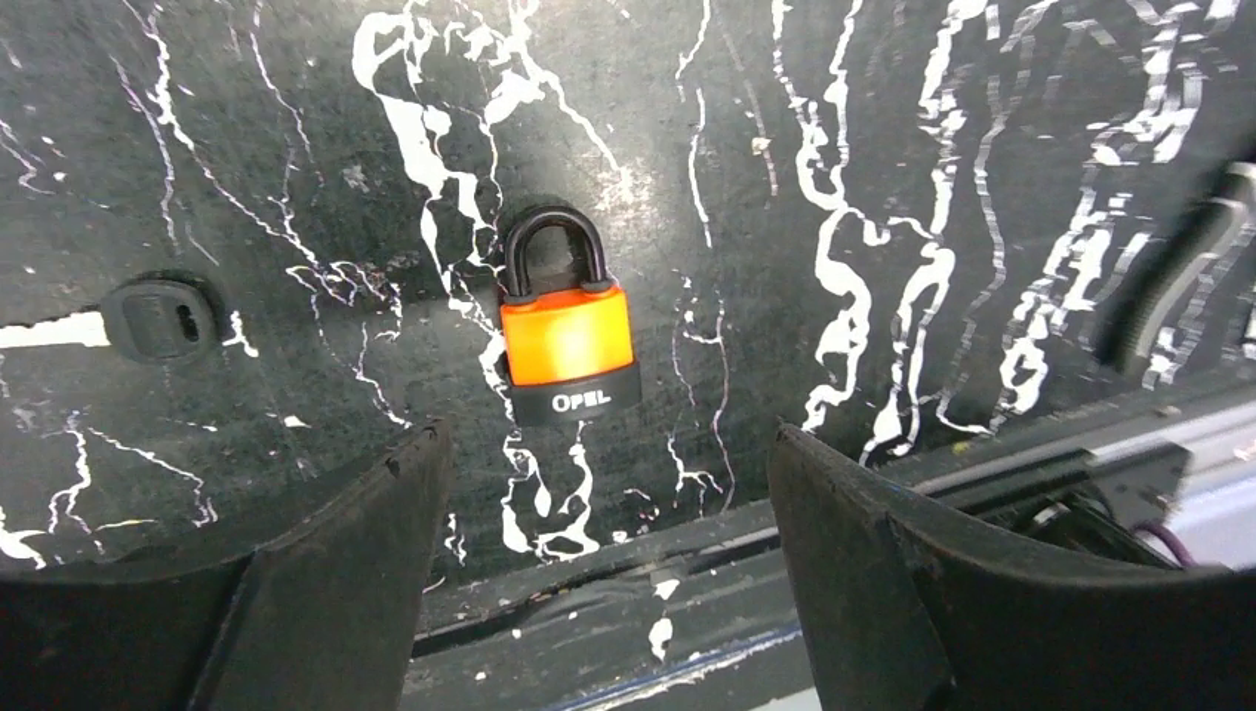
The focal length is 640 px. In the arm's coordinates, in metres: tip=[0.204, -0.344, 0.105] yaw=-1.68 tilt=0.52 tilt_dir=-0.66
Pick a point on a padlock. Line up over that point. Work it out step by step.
Padlock: pixel (565, 326)
Going straight down, the gripper lands at: (550, 333)
Offset right in the picture ≈ 0.005 m
Offset up in the picture ≈ 0.002 m
Picture right, in the arm's axes = (cos(yaw), sin(yaw)) = (cos(-1.68), sin(-1.68)) = (-0.109, -0.994)
Picture up, in the arm's axes = (-sin(yaw), cos(yaw)) = (0.994, -0.109)
Move = offset right * picture right + offset up * picture up = 0.005 * (-0.109, -0.994) + 0.002 * (0.994, -0.109) = (0.001, -0.005) m
Goal = tip + move = (0.204, -0.344) + (0.001, -0.005) = (0.205, -0.349) m
Length of the move = sqrt(0.001^2 + (-0.005)^2) = 0.005 m
Lined up already (within 0.02 m)? 0.005 < 0.02, so yes
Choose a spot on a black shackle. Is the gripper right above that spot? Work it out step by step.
Black shackle: pixel (551, 215)
Going straight down, the gripper lands at: (550, 333)
Offset right in the picture ≈ 0.005 m
Offset up in the picture ≈ 0.035 m
Picture right, in the arm's axes = (cos(yaw), sin(yaw)) = (cos(-1.68), sin(-1.68)) = (-0.109, -0.994)
Picture up, in the arm's axes = (-sin(yaw), cos(yaw)) = (0.994, -0.109)
Move = offset right * picture right + offset up * picture up = 0.005 * (-0.109, -0.994) + 0.035 * (0.994, -0.109) = (0.034, -0.009) m
Goal = tip + move = (0.204, -0.344) + (0.034, -0.009) = (0.238, -0.353) m
Length of the move = sqrt(0.034^2 + (-0.009)^2) = 0.035 m
Lined up (within 0.02 m)? 0.035 >= 0.02, so no
